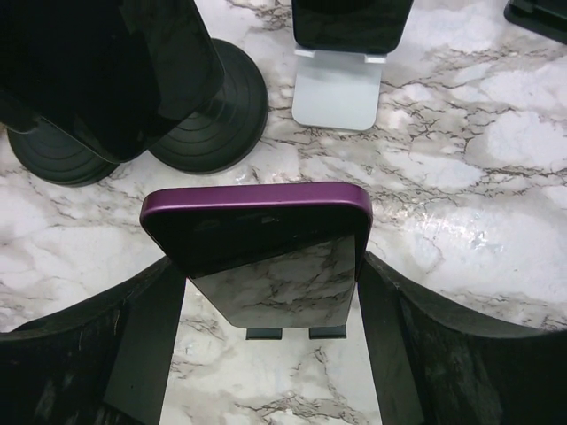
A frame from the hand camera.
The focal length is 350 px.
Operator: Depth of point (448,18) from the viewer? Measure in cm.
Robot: 27.4 centimetres
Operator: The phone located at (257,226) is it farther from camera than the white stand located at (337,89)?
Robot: no
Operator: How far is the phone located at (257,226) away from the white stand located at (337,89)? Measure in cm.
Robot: 20.0 centimetres
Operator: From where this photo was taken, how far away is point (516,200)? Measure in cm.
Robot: 26.3 centimetres
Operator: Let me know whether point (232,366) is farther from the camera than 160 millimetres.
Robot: yes
